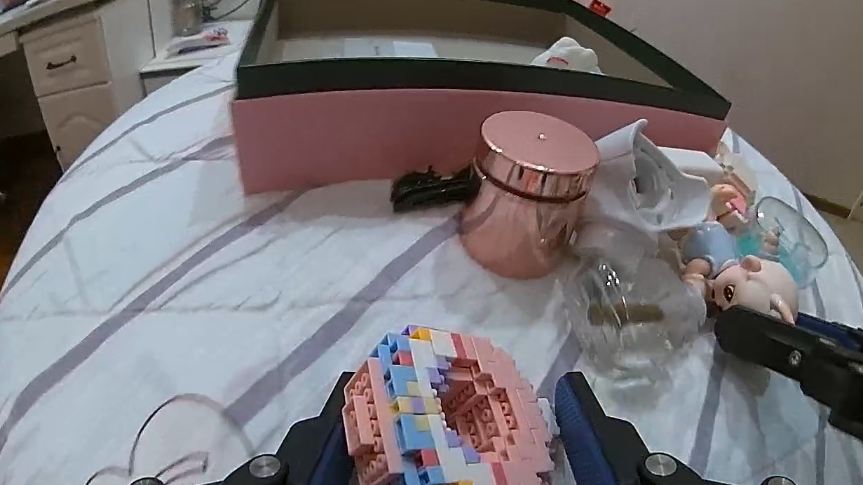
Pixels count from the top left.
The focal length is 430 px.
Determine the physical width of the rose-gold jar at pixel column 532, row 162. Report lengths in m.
0.038 m

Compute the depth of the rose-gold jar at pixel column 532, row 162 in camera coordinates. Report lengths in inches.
5.4 in

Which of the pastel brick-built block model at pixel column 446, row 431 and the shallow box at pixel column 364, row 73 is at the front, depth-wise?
the pastel brick-built block model

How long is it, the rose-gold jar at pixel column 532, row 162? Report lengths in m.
0.065 m

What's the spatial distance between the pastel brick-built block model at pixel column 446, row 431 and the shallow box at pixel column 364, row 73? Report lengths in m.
0.135 m

